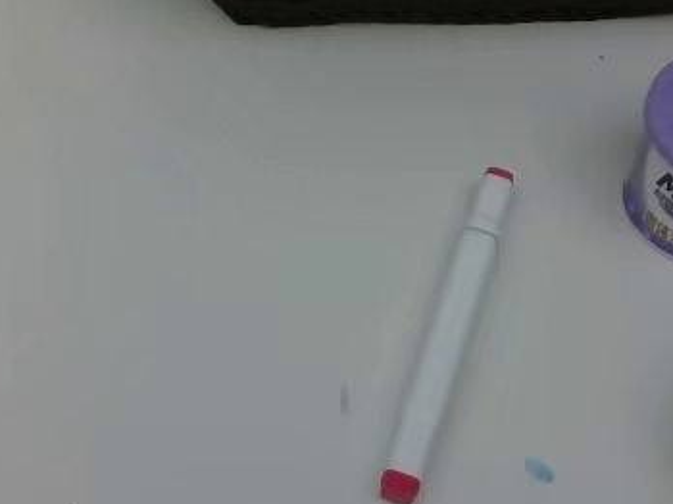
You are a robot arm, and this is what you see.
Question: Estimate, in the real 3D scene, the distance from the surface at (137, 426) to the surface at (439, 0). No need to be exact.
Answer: about 0.30m

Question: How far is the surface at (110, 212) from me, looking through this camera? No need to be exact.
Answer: about 0.60m

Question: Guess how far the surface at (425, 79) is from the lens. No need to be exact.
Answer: about 0.67m

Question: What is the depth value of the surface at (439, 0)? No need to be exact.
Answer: about 0.66m

